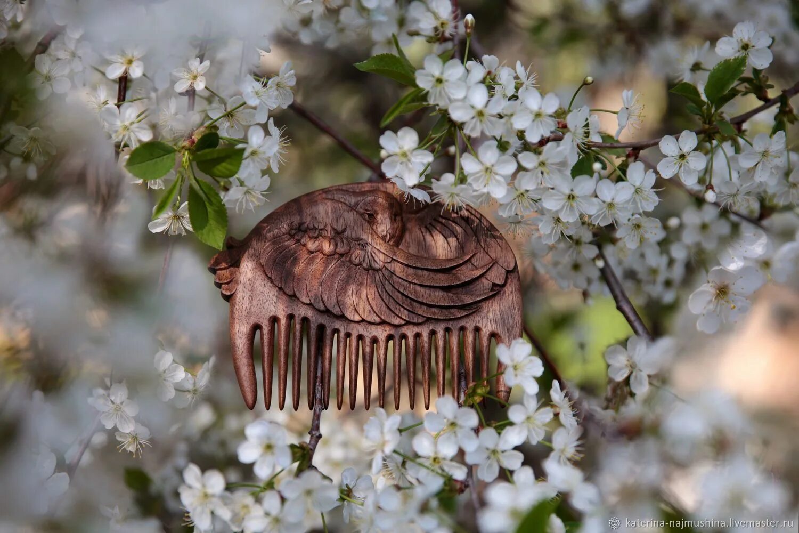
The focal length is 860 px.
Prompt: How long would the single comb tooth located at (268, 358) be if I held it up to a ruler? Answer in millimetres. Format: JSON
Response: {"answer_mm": 33}

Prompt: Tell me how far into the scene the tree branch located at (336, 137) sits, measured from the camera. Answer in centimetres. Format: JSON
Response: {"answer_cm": 36.5}

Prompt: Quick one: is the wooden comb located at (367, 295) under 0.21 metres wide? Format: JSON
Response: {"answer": true}

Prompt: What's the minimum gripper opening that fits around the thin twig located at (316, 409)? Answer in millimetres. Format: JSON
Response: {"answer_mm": 4}

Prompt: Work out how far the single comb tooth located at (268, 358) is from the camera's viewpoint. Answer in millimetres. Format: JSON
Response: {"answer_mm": 309}

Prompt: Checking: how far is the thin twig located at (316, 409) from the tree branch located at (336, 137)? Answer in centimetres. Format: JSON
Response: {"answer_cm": 11.8}

